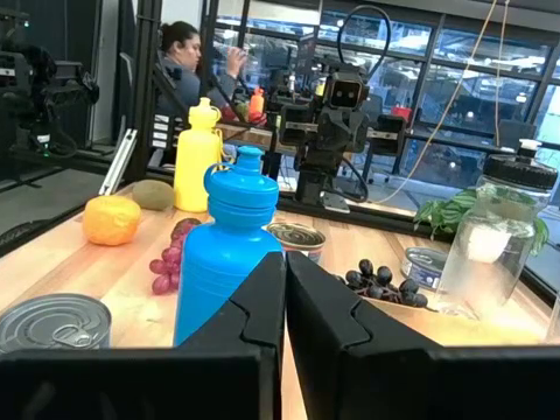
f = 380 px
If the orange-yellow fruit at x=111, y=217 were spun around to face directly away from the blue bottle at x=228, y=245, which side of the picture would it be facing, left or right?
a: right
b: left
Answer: b
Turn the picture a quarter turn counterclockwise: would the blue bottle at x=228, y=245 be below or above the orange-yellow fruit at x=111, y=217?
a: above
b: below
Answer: a
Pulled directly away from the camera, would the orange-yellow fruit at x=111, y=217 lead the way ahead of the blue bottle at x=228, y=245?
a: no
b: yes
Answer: b
